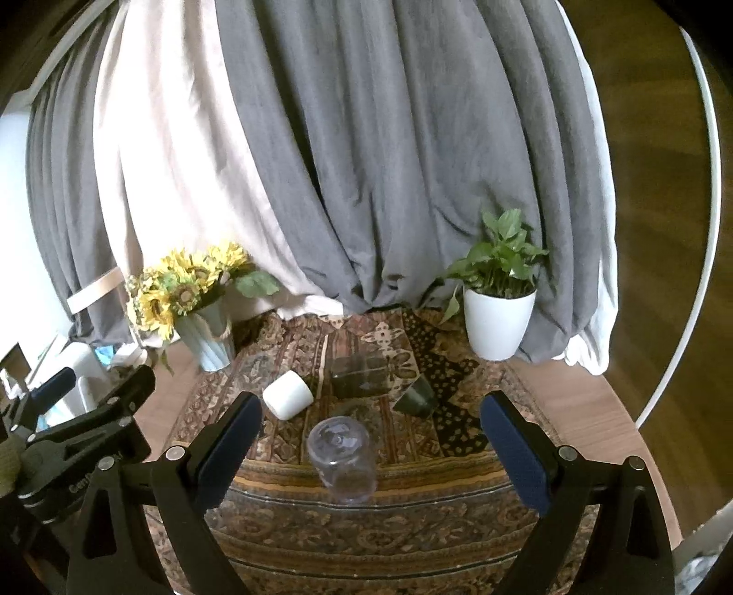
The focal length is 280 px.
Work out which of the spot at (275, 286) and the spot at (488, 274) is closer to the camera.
the spot at (488, 274)
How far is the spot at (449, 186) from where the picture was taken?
20.0 inches
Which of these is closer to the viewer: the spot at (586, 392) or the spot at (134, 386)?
the spot at (134, 386)
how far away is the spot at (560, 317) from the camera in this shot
16.5 inches
